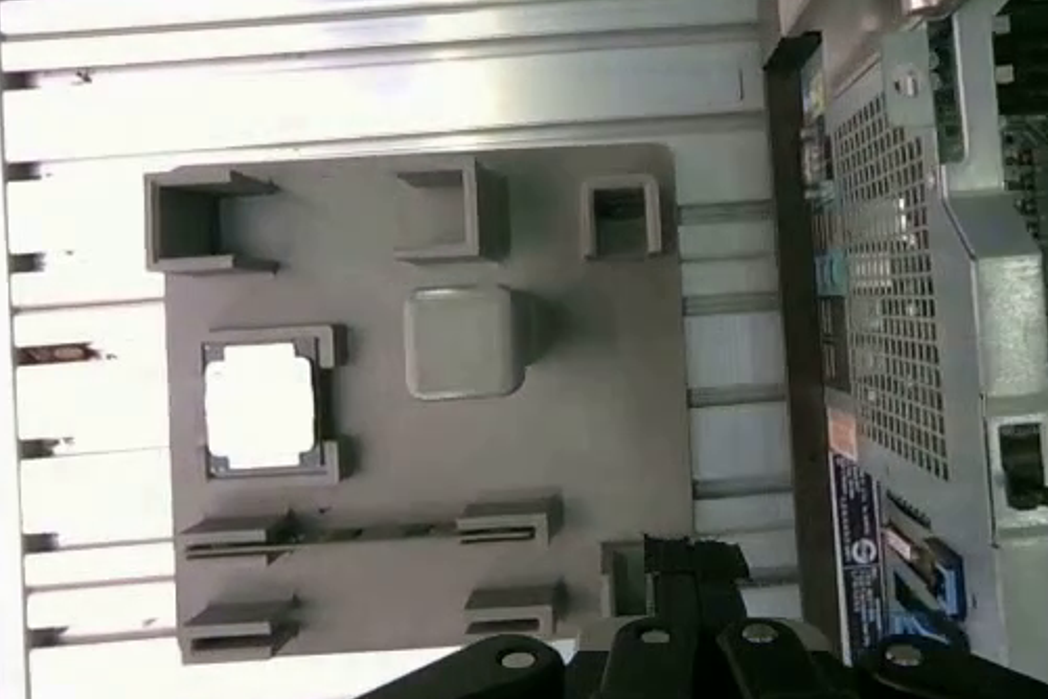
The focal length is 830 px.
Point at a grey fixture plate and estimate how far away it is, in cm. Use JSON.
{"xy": [590, 432], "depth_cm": 35.2}
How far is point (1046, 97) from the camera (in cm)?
34.9
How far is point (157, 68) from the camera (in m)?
0.360
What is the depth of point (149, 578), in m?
0.353
